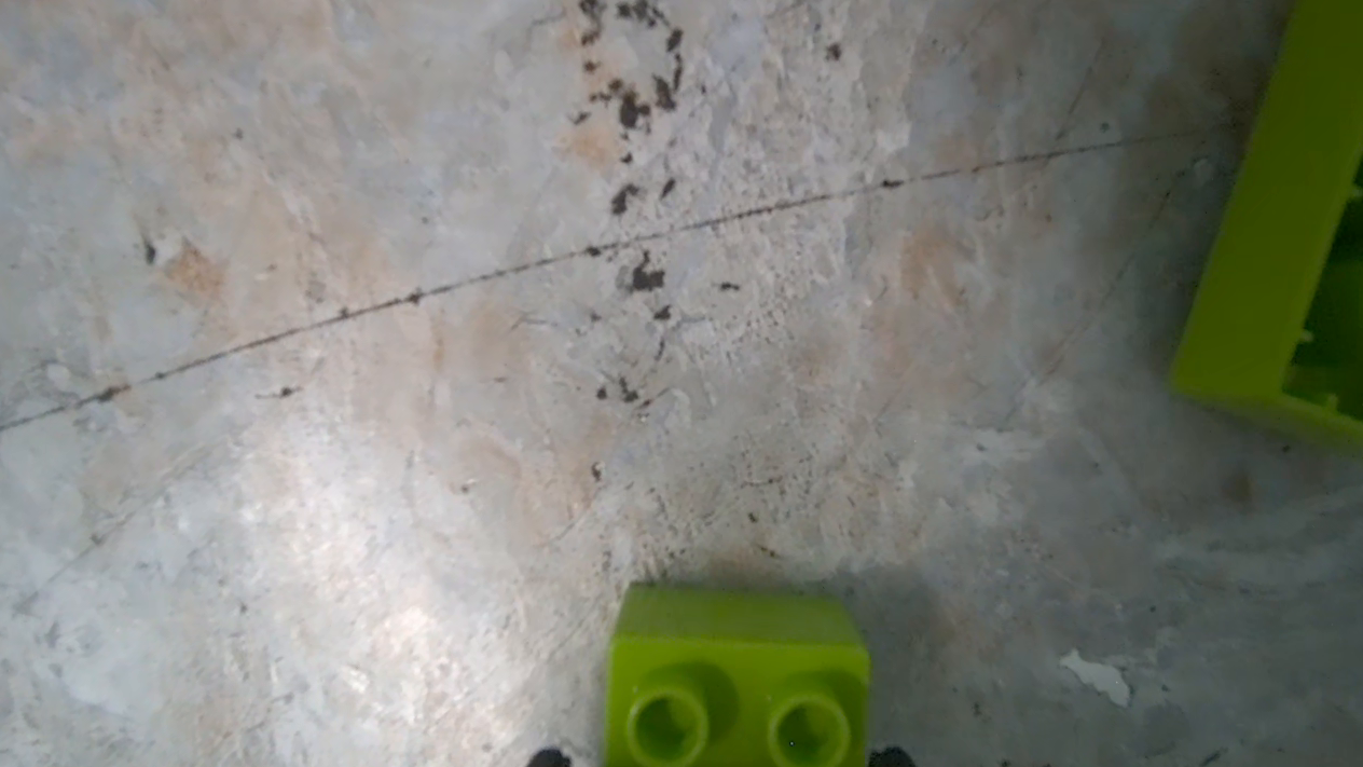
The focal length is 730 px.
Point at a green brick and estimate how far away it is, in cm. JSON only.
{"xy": [737, 696], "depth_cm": 8.7}
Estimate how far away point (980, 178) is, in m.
0.103
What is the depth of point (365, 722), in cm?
10.5
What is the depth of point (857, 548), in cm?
10.5
